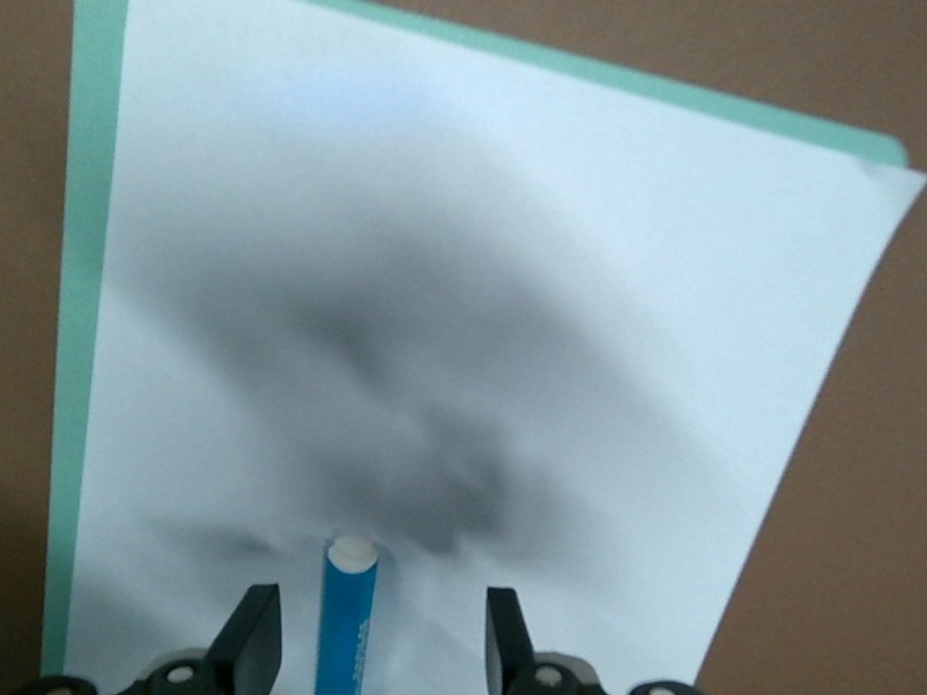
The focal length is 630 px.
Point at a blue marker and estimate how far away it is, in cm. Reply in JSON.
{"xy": [347, 653], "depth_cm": 19.8}
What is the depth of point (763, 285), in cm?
17.9
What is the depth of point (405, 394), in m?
0.187
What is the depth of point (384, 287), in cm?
17.8
